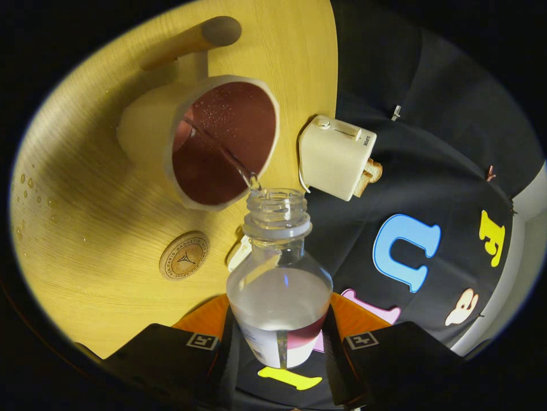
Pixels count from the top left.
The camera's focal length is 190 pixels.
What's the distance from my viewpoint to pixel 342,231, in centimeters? around 64.4cm
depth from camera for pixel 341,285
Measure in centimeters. around 57.1cm
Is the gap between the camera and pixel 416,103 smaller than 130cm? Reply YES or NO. YES
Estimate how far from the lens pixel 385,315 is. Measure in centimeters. around 48.3cm
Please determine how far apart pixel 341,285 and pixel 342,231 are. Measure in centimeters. around 22.5cm
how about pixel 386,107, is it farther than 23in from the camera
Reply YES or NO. YES
